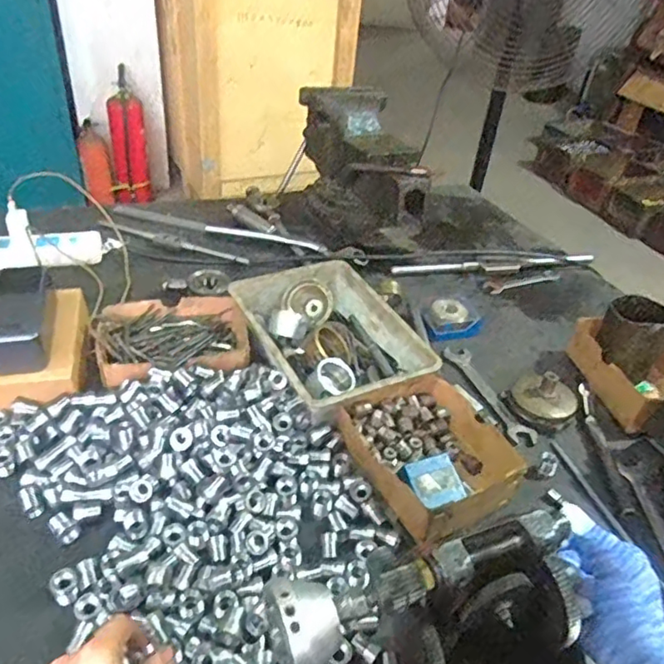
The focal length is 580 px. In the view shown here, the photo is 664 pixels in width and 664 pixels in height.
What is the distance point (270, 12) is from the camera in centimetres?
195.1

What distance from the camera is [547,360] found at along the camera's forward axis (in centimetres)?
80.0

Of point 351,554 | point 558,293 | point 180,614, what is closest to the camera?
point 180,614

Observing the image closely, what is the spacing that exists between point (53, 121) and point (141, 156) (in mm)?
331

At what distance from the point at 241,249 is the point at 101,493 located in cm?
50.6

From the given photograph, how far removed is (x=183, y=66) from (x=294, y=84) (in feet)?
1.314

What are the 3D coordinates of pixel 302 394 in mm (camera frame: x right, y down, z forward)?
(-31, 66, 603)

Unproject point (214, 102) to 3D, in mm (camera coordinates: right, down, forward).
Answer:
(-422, -823, 2069)

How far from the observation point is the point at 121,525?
51.6 cm

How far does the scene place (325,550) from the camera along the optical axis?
51.7 cm

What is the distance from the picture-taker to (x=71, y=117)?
214.1cm

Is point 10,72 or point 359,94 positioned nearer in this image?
point 359,94

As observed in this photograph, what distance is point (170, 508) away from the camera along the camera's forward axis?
1.736 ft

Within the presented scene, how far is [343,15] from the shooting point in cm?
206.8

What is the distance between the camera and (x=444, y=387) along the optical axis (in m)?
0.660

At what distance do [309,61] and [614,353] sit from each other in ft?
5.604

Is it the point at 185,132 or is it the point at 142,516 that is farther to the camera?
the point at 185,132

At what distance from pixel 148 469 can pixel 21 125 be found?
6.388 ft

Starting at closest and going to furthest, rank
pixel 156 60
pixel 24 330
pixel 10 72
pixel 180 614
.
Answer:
pixel 180 614
pixel 24 330
pixel 10 72
pixel 156 60

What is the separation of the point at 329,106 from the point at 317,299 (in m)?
0.442

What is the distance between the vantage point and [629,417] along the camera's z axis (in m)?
0.688

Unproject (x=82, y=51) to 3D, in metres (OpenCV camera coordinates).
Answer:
(-0.892, -1.005, 2.064)

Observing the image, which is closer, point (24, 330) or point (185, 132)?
point (24, 330)
